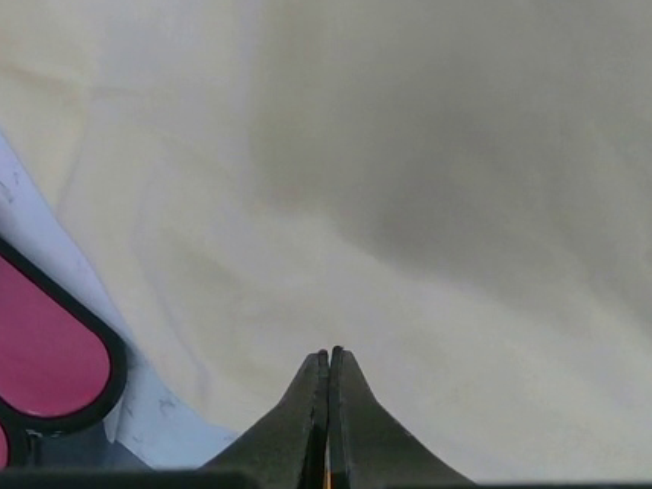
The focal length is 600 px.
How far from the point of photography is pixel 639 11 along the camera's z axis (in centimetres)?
11.1

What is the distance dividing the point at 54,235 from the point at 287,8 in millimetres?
183

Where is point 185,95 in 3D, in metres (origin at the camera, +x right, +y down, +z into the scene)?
(-0.043, -0.045, 0.185)

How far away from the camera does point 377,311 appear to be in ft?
0.628

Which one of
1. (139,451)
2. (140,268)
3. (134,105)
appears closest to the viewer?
(134,105)

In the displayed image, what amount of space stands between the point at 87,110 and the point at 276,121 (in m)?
0.084

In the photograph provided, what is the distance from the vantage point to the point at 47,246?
28.9cm

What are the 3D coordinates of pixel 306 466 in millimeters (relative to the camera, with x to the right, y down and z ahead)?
(-2, 29, 76)

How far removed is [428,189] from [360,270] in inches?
1.58

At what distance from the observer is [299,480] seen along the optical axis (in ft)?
0.228

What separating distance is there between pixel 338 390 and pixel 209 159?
0.109 m

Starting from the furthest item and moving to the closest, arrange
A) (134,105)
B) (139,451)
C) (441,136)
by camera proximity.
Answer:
1. (139,451)
2. (134,105)
3. (441,136)

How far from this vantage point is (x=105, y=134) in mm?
218

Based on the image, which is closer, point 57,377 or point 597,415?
point 597,415

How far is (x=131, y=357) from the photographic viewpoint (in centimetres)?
31.0

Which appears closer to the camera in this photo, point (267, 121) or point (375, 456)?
point (375, 456)

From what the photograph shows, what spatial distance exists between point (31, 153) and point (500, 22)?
0.665 feet

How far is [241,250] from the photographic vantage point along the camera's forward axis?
21.2cm

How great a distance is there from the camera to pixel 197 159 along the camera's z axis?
0.650 feet

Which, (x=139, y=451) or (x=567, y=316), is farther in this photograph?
(x=139, y=451)

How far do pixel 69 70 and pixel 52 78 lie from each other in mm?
11

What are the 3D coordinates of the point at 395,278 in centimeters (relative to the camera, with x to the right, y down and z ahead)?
(2.1, 1.0, 17.9)

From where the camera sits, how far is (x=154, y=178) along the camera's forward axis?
21.6 cm
